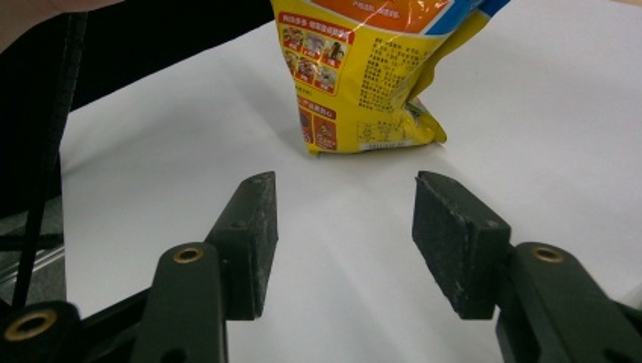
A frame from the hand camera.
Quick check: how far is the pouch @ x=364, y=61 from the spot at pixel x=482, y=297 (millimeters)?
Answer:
My estimate is 130 mm.
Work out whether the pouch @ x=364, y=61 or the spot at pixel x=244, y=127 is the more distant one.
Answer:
The spot at pixel x=244, y=127 is further away.
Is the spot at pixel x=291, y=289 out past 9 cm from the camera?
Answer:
yes
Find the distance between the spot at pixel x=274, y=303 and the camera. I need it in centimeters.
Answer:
Estimated at 17.9 cm.
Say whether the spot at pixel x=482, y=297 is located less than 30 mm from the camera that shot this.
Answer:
no
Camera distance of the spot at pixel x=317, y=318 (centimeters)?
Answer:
Maybe 17.0 cm.
